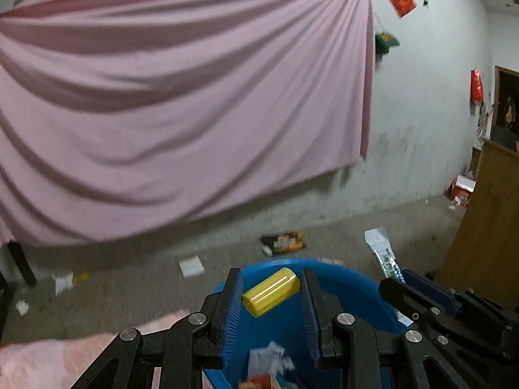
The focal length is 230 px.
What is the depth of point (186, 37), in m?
0.580
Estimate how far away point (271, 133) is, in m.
0.847
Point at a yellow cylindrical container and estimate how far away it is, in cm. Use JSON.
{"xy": [270, 296], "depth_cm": 11.6}
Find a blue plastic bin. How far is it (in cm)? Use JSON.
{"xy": [347, 301], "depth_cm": 33.4}
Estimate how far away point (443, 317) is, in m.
0.094
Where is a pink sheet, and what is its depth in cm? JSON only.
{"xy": [174, 113], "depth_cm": 69.3}
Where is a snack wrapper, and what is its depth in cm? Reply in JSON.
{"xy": [283, 242], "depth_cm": 115.4}
